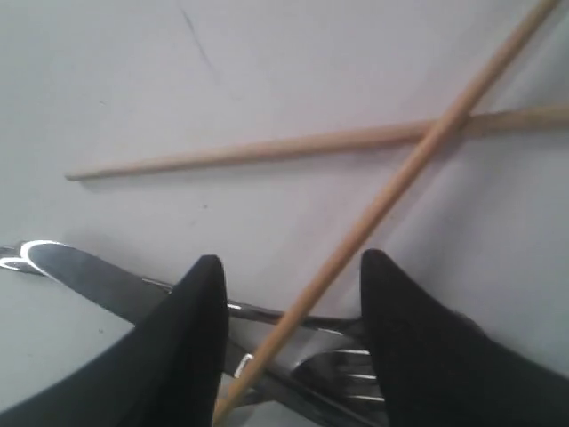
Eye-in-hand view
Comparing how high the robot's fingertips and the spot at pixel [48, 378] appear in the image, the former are higher.
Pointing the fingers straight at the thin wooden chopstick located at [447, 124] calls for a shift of 0.061 m right and 0.040 m up.
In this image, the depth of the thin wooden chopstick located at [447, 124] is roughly 0.162 m.
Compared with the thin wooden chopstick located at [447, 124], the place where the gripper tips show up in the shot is lower.
